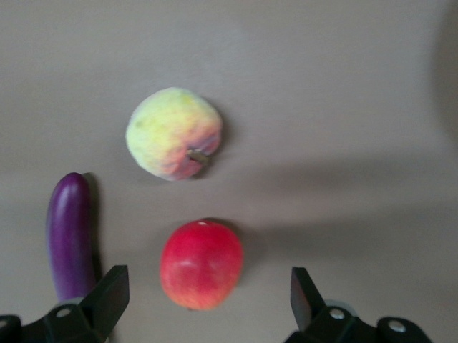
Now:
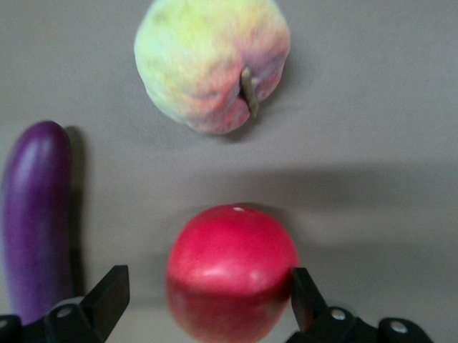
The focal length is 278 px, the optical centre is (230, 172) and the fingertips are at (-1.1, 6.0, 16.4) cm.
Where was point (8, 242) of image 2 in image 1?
[53, 253]
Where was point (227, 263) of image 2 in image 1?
[192, 257]
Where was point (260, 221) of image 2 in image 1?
[213, 230]
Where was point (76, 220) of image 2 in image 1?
[95, 235]
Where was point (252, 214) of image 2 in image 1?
[209, 226]
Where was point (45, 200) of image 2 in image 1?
[76, 224]
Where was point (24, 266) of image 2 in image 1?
[65, 268]
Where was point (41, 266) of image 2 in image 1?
[75, 268]
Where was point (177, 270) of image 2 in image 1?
[165, 264]
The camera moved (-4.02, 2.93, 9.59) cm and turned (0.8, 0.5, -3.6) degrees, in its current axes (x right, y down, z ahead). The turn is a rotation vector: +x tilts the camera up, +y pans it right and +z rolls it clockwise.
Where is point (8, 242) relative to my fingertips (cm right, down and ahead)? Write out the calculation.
Match in image 1: (53, 253)
Lens distortion: small
Without the rotation = (53, 253) rotated by (-0.8, -0.5, 3.6) degrees = (44, 246)
Disparity in x = 44 - 8 = 36 px
Pixels from centre = 44 - 230 = -186 px
Depth = (focal length * move right - pixels from centre * move ahead) / disparity = (278 * (-4.02) - (-186) * 9.59) / 36 = (-1117.56 - (-1783.74)) / 36 = 666.18 / 36 = 18.5 cm
Right of the camera ≈ -15.0 cm
Down from the camera ≈ 4.8 cm
From the fingertips = (right, down, depth) - fingertips = (-15.0, 4.8, 18.5) - (-1.1, 6.0, 16.4) = (-13.9, -1.2, 2.1) cm
Is that point where the fingertips would close? no
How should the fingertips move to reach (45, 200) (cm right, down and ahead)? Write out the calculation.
Match in image 1: (76, 224)
Lens distortion: small
Without the rotation = (76, 224) rotated by (-0.8, -0.5, 3.6) degrees = (69, 218)
Disparity in x = 69 - 45 = 24 px
Pixels from centre = 69 - 230 = -161 px
Depth = (focal length * move right - pixels from centre * move ahead) / disparity = (278 * (-4.02) - (-161) * 9.59) / 24 = (-1117.56 - (-1543.99)) / 24 = 426.43 / 24 = 17.8 cm
Right of the camera ≈ -12.0 cm
Down from the camera ≈ 1.8 cm
From the fingertips = (right, down, depth) - fingertips = (-12.0, 1.8, 17.8) - (-1.1, 6.0, 16.4) = (-10.9, -4.2, 1.4) cm
Is that point where the fingertips would close? no
